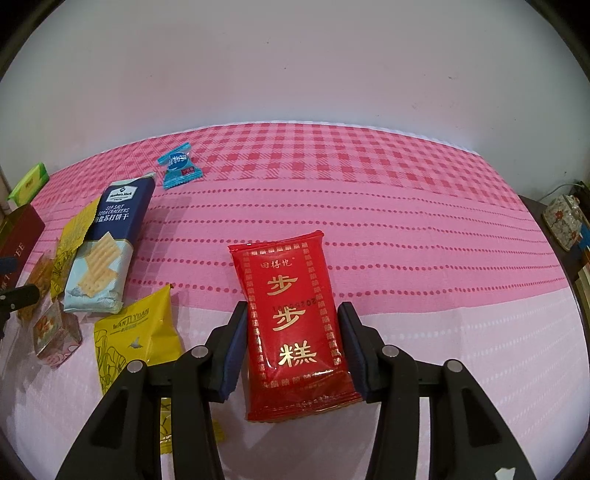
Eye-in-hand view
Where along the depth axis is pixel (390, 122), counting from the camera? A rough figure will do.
31 cm
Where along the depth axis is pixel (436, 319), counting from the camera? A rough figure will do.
12 cm
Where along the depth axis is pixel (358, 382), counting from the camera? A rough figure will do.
7 cm
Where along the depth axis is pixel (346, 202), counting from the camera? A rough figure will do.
19 cm
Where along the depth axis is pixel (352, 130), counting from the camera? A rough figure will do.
30 cm
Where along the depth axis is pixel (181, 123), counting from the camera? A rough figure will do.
31 cm
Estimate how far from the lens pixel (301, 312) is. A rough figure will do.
11 cm
